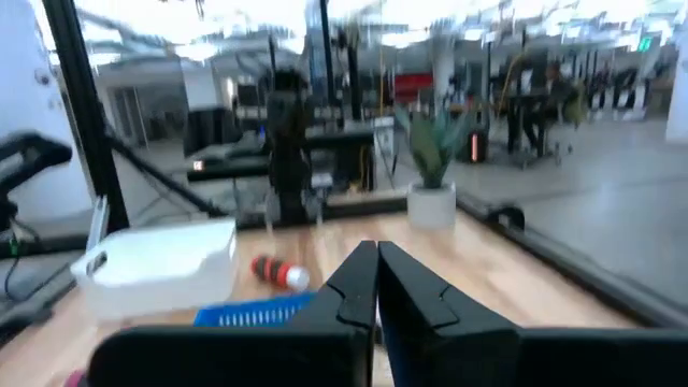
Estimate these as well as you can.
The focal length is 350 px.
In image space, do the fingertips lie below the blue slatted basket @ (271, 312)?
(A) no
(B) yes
(A) no
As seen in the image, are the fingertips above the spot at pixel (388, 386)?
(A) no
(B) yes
(B) yes
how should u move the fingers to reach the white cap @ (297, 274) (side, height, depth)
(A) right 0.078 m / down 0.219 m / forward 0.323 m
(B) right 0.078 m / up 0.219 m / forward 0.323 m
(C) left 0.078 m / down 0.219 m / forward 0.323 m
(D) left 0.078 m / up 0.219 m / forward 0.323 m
(C) left 0.078 m / down 0.219 m / forward 0.323 m
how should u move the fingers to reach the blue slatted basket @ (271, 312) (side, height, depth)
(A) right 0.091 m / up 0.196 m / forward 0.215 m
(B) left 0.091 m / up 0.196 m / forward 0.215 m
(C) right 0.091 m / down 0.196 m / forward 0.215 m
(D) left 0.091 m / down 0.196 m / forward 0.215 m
(D) left 0.091 m / down 0.196 m / forward 0.215 m
